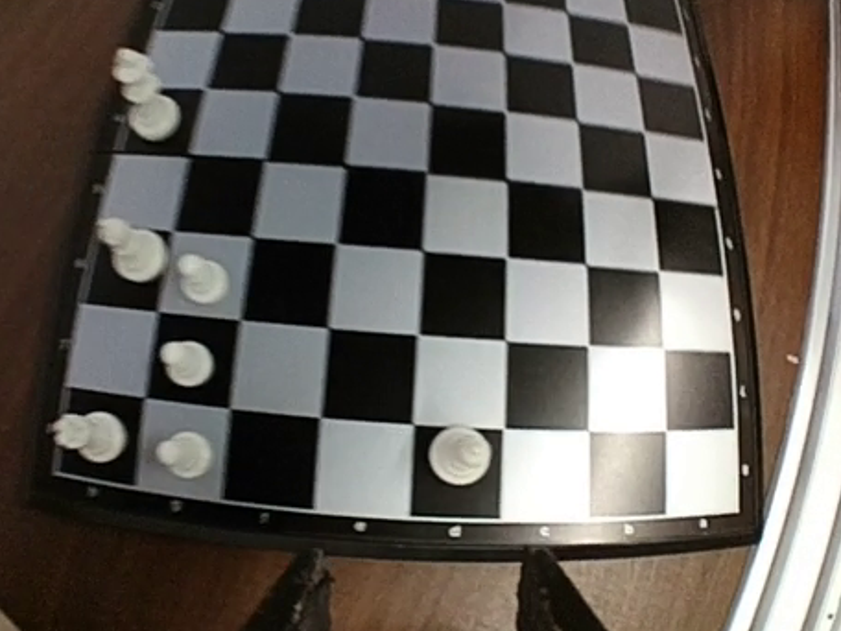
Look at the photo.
The arm's lateral step to align the jaws with the board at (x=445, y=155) is eight millimetres to the right.
For the fingertips to be even with the board, the arm must advance one hundred seventy-four millimetres.
